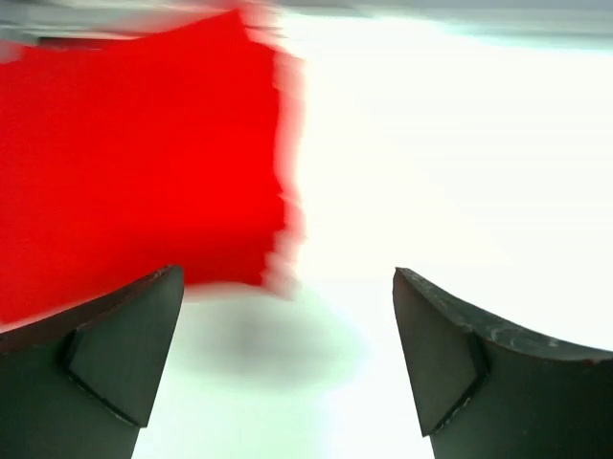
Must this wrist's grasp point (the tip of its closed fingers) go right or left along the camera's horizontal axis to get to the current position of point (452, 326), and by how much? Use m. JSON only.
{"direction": "right", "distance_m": 0.042}

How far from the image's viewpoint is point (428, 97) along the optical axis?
0.355 m

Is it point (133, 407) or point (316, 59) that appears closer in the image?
point (133, 407)

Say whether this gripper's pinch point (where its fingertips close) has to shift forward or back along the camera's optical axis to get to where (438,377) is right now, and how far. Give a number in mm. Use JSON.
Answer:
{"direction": "back", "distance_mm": 49}

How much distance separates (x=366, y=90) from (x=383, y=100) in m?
0.019

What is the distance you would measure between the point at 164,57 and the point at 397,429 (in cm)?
39.1

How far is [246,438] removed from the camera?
0.338m

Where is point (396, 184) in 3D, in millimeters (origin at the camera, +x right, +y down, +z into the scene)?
(90, -46, 350)

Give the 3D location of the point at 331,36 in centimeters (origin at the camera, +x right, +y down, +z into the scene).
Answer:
(3.1, -18.9, 35.9)

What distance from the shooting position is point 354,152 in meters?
0.351

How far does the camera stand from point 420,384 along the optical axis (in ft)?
0.379

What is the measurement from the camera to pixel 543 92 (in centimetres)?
35.7

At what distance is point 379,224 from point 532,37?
240 millimetres

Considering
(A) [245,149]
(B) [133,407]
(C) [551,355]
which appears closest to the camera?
(C) [551,355]

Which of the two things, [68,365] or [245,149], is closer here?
[68,365]

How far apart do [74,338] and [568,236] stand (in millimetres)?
406

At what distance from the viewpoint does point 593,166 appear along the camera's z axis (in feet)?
1.162

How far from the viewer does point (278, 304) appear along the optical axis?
0.343 metres

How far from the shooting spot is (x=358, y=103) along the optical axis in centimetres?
35.4

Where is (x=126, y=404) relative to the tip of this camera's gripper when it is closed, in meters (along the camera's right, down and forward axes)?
(-0.043, 0.031, -0.045)

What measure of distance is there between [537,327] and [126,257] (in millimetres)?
377

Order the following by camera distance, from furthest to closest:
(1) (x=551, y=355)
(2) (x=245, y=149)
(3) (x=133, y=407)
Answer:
1. (2) (x=245, y=149)
2. (3) (x=133, y=407)
3. (1) (x=551, y=355)

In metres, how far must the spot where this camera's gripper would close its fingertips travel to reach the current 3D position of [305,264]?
0.197

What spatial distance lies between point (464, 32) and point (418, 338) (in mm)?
359

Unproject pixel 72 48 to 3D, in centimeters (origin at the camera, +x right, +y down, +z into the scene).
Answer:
(-19.4, -15.8, 31.7)

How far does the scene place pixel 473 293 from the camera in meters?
0.347

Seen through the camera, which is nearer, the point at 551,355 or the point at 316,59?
the point at 551,355
